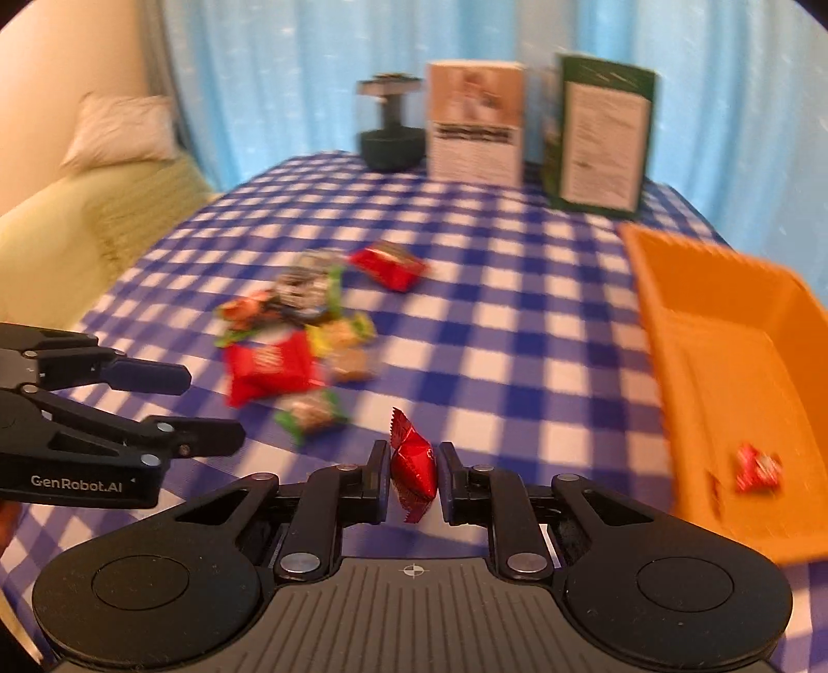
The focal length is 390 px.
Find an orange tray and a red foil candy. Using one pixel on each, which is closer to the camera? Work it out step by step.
Orange tray: pixel (734, 325), depth ≈ 26.7 cm
Red foil candy: pixel (383, 260), depth ≈ 31.3 cm
Compare the depths: 26.7 < 31.3
Closer: orange tray
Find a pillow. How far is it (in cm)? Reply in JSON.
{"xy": [119, 129], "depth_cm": 85.9}
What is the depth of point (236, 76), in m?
0.902
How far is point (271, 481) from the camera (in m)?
0.086
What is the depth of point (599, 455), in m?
0.200
